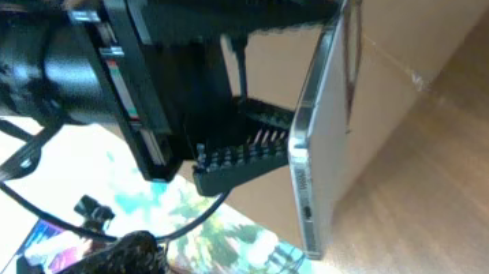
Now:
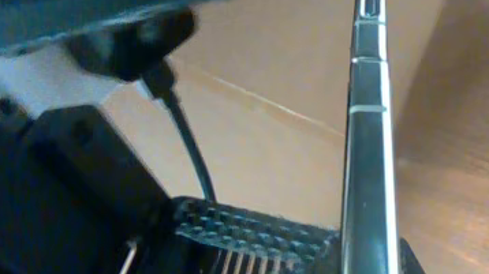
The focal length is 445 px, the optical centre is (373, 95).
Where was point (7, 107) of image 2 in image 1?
moved
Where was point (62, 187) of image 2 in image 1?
moved
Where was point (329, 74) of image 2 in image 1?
out of view
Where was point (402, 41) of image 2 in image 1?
out of view
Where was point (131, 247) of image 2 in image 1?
moved
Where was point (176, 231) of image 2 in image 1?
moved
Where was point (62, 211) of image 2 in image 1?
moved
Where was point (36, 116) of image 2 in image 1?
moved
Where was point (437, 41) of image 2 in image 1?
out of view
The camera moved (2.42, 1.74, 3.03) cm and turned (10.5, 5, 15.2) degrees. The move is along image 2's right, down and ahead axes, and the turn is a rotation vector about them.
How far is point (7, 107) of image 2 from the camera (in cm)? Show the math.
Match in image 1: it moved, so can't triangulate
Depth by eye ≈ 12.5 cm
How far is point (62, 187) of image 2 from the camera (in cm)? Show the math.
Match in image 1: it moved, so can't triangulate
Depth by eye ≈ 13.7 cm
